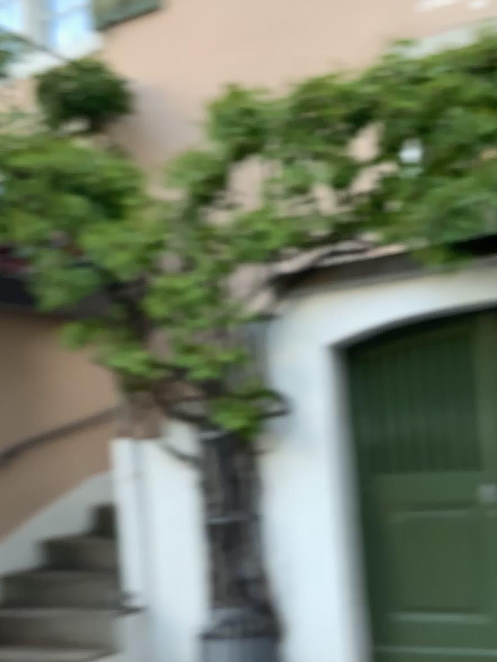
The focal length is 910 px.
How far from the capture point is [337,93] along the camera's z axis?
15.6 ft

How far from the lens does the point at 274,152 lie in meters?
4.86

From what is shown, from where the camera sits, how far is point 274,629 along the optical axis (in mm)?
4857

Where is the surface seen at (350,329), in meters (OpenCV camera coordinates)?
(0.54, -0.01, 4.79)

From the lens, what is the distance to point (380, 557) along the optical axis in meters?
4.78

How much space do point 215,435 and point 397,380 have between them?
40.3 inches

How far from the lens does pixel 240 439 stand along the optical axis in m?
4.97

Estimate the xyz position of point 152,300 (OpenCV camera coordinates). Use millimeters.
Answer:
(-523, -166, 5007)

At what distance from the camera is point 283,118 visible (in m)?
4.89

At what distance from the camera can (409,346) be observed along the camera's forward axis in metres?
4.81

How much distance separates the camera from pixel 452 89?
4506mm

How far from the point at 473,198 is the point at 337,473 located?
62.6 inches

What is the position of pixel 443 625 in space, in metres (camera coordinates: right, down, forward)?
(1.00, 1.50, 4.57)

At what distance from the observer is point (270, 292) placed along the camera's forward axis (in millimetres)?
4989
